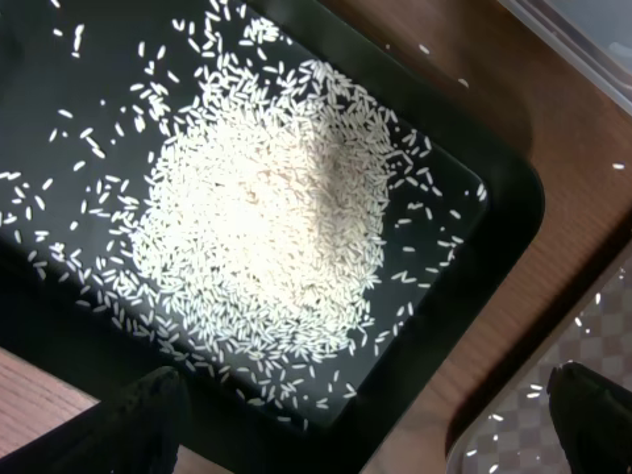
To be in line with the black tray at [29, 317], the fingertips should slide 153 mm to the left.
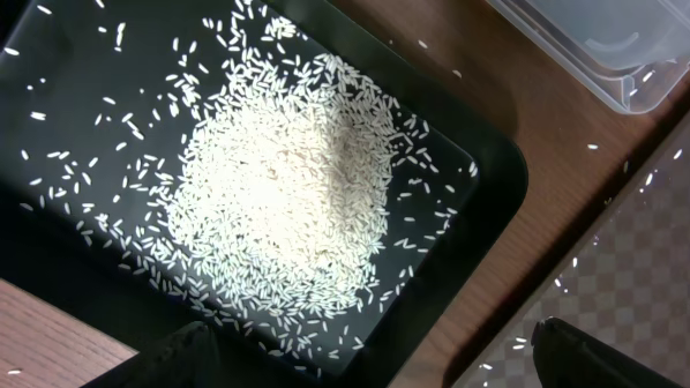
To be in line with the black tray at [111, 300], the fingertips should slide 137 mm to the left.
